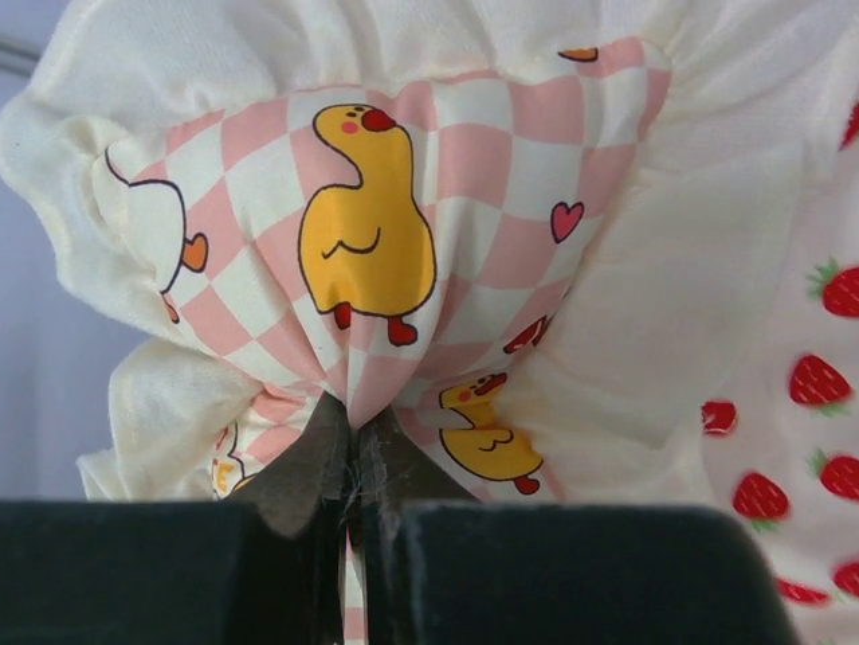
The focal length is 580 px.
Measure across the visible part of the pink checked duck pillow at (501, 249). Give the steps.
Actual size ≈ 18.8 cm
Edges: (55, 249), (784, 249)
Size in the image = 784 - 55 = 729 px
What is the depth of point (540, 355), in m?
0.15
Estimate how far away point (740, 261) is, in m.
0.15
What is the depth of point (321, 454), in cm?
9.7
